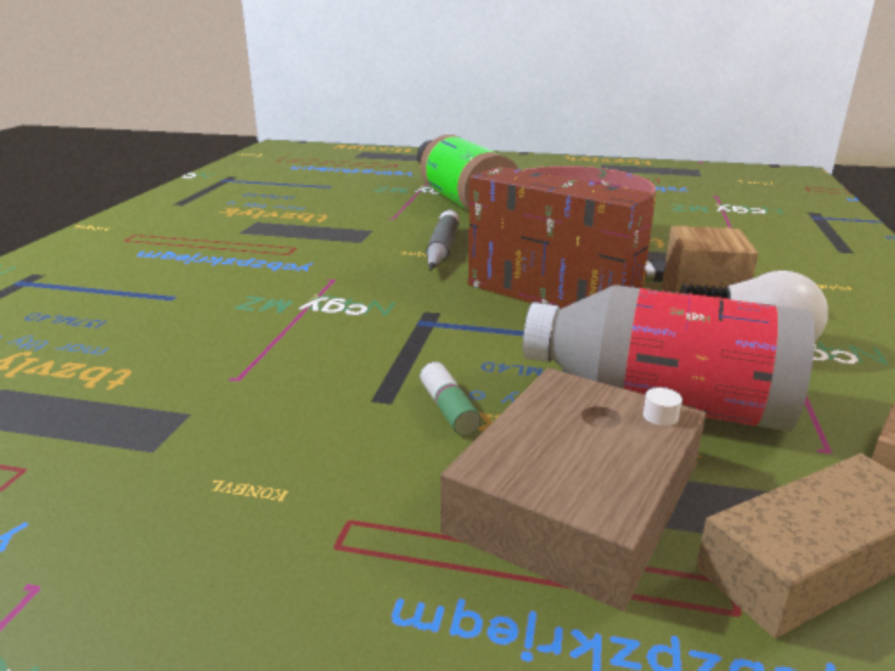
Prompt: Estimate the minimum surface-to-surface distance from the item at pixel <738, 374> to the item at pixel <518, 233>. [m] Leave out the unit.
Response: 0.05

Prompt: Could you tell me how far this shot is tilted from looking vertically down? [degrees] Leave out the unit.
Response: 63

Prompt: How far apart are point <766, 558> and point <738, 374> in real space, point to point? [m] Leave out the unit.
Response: 0.10

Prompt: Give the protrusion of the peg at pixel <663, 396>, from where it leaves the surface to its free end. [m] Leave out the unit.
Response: 0.01

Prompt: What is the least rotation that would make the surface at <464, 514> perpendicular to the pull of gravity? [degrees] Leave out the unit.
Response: 90

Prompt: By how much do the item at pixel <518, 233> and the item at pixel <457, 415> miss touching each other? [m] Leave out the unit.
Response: 0.12

